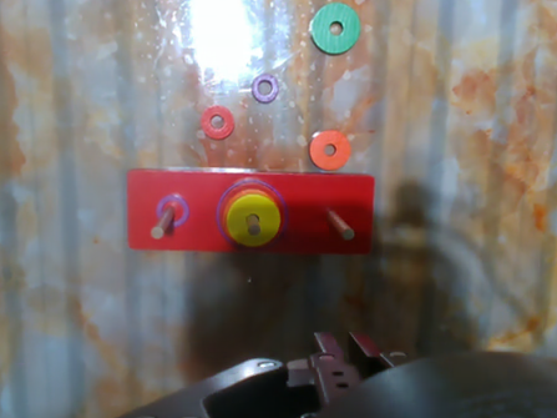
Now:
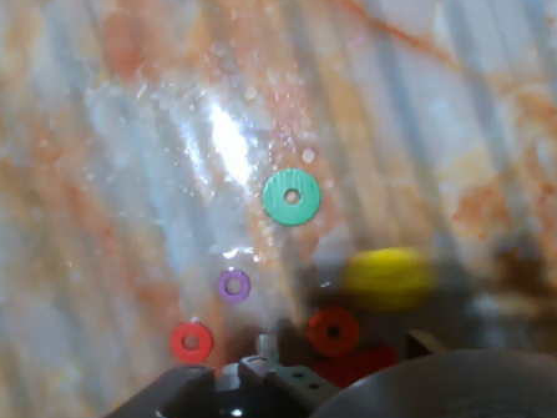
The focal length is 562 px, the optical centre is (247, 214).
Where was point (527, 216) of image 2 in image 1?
[508, 107]
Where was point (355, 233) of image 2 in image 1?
[374, 77]
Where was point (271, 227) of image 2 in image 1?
[309, 49]
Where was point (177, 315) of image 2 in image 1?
[212, 98]
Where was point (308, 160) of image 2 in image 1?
[358, 2]
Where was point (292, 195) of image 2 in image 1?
[336, 27]
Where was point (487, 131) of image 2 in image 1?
[505, 28]
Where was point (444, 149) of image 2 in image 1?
[467, 31]
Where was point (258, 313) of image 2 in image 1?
[276, 119]
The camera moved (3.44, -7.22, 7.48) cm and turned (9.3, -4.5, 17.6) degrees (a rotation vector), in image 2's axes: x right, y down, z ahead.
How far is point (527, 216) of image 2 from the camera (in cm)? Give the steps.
Match in image 1: (508, 107)
Lens distortion: small
Without the rotation = (508, 107) rotated by (-9.3, 4.5, -17.6) degrees = (523, 115)
Parallax in y = 115 − 216 = -101 px
Pixels from centre = 115 − 214 = -99 px
Depth = (focal length × move down − pixels from centre × move ahead) ÷ parallax = (562 × (-7.22) − (-99) × 7.48) ÷ (-101) = (-4057.64 − (-740.52)) ÷ (-101) = -3317.12 ÷ (-101) = 32.8 cm
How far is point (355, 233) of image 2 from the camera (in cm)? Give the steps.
Match in image 1: (374, 77)
Lens distortion: small
Without the rotation = (374, 77) rotated by (-9.3, 4.5, -17.6) degrees = (383, 130)
Parallax in y = 130 − 233 = -103 px
Pixels from centre = 130 − 214 = -84 px
Depth = (focal length × move down − pixels from centre × move ahead) ÷ parallax = (562 × (-7.22) − (-84) × 7.48) ÷ (-103) = (-4057.64 − (-628.32)) ÷ (-103) = -3429.32 ÷ (-103) = 33.3 cm
